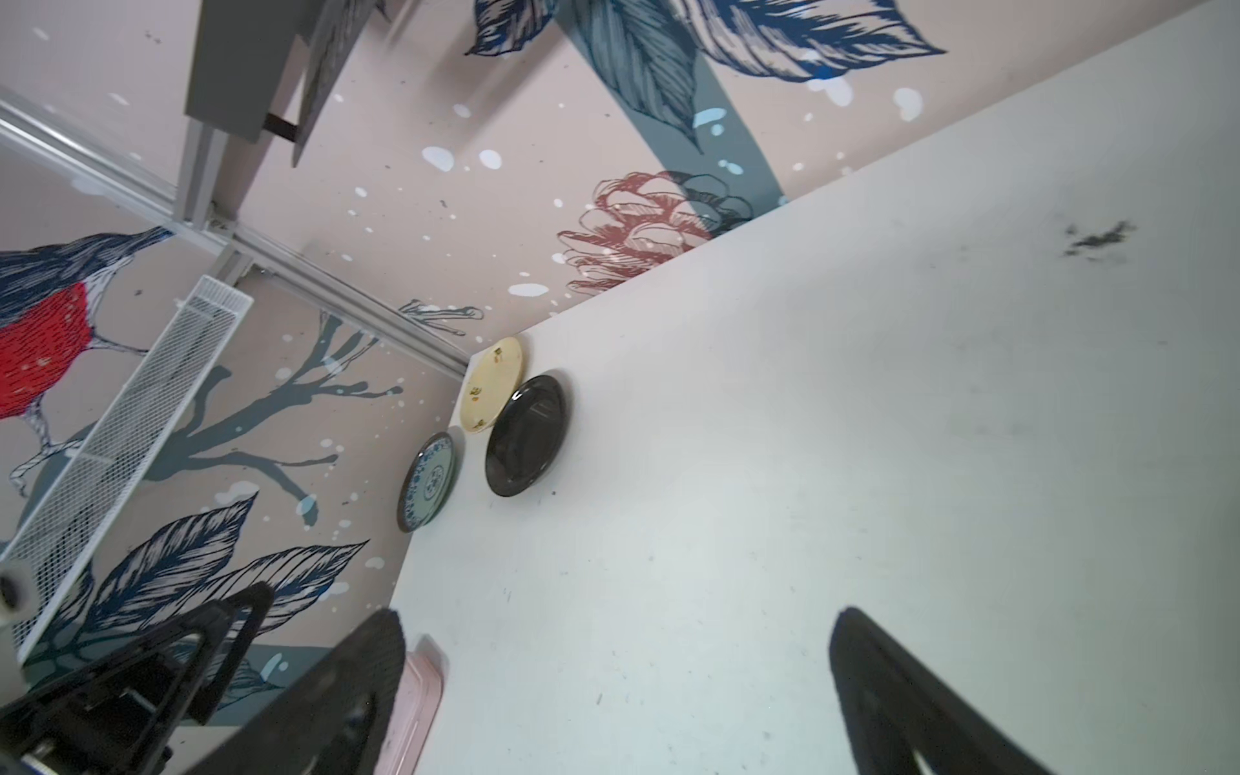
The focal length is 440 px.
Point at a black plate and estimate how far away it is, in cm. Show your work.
Position in the image: (531, 423)
Edge pixels: (494, 491), (557, 382)
Size in the image = √((557 - 494)² + (491 - 382)²) = 126 px
Physical size ≈ 14.9 cm
Distance = focal length × physical size / size in the image = 440 × 14.9 / 126 = 52.0 cm
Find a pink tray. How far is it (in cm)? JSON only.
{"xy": [420, 692], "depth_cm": 45.3}
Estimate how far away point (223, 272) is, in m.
0.589
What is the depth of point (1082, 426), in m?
0.222
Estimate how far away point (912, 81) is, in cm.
34.1
